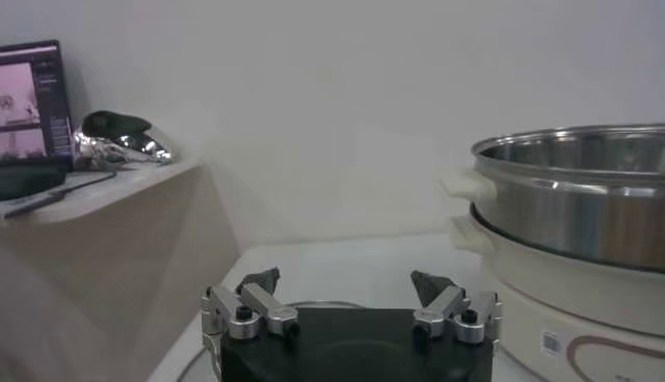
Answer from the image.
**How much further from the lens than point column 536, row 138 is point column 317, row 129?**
245 mm

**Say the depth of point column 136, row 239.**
801 mm

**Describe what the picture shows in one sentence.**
A two-fingered robot gripper faces a white table against a pale wall, with a metal and cream layered cooking pot on the right and a shelf on the left holding a screen and a shiny silver object.

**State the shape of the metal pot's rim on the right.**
Round

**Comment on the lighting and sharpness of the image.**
Dim and slightly blurry

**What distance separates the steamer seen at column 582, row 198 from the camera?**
259 mm

